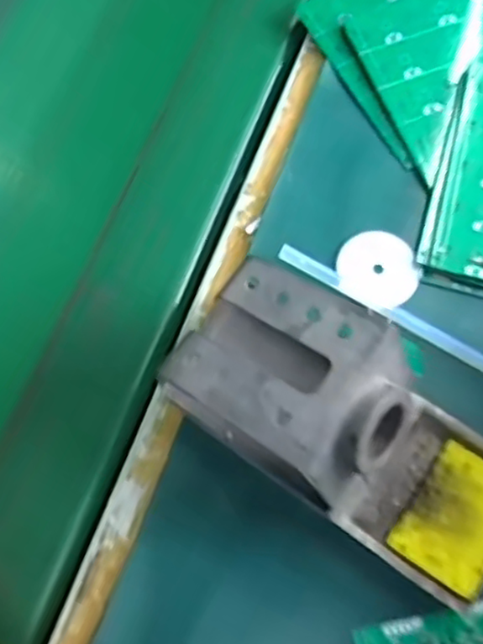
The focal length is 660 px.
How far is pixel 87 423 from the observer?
35.4 cm

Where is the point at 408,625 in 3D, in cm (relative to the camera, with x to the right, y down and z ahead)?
(7.2, 13.2, 29.2)

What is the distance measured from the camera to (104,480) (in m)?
0.348

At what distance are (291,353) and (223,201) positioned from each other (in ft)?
0.488

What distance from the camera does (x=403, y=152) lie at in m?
0.366

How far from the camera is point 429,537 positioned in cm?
29.2

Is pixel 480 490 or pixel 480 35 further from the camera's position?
pixel 480 35

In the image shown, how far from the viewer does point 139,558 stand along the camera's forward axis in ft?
0.990

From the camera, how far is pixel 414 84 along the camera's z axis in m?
0.376

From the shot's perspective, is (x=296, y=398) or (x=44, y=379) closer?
(x=296, y=398)

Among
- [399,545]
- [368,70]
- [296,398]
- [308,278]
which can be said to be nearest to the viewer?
[296,398]

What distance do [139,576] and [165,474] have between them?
4.7 centimetres

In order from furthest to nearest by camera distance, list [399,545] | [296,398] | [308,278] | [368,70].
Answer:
1. [368,70]
2. [308,278]
3. [399,545]
4. [296,398]

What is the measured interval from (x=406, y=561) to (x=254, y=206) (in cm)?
19.1

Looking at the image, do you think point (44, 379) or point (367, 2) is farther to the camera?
point (367, 2)

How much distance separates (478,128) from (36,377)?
0.896ft

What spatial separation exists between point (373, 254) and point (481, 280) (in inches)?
2.15

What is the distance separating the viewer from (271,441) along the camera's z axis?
0.246m

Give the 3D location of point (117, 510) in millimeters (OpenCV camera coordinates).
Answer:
(-59, 88, 308)

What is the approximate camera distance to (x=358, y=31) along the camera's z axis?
1.267 ft

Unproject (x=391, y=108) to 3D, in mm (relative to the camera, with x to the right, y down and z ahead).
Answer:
(84, -120, 374)

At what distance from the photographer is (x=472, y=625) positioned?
29.2 centimetres
